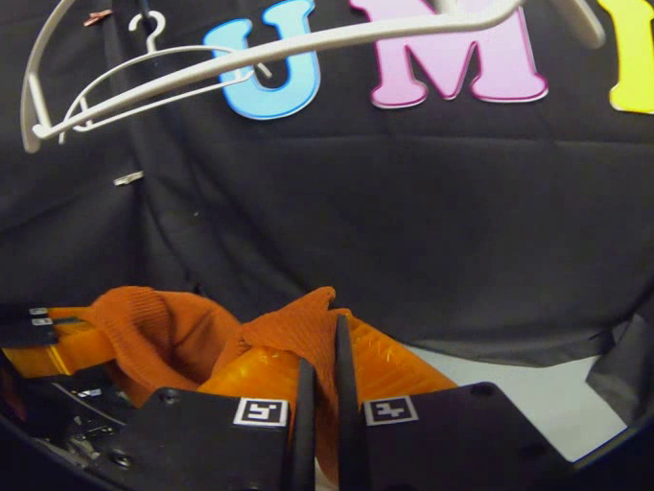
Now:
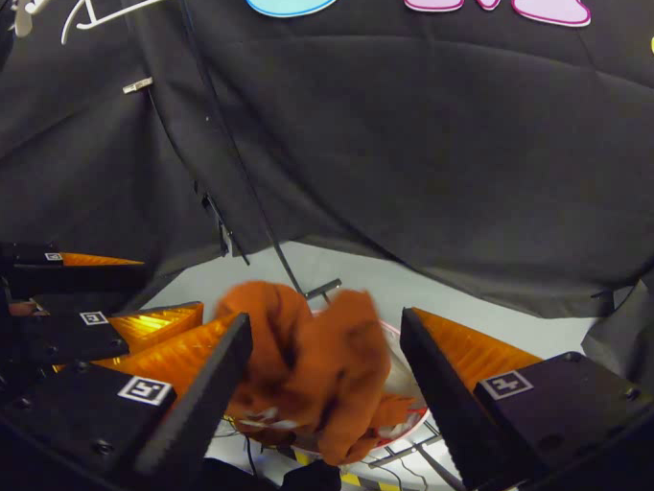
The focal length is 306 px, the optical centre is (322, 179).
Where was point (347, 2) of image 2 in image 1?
[320, 102]
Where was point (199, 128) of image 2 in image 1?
[189, 221]
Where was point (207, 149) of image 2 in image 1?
[197, 241]
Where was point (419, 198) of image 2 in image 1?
[404, 281]
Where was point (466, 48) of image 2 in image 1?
[431, 140]
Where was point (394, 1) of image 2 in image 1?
[363, 99]
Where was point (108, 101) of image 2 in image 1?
[100, 192]
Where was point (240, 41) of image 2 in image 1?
[224, 141]
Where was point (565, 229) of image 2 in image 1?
[549, 287]
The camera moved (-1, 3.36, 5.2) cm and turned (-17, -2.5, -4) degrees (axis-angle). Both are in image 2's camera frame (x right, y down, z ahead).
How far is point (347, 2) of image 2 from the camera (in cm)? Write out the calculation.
Match in image 1: (320, 102)
Lens distortion: too large to triangulate
Depth by eye: about 51.4 cm
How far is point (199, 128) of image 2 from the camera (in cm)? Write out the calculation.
Match in image 1: (189, 221)
Lens distortion: too large to triangulate
Depth by eye: about 97.1 cm
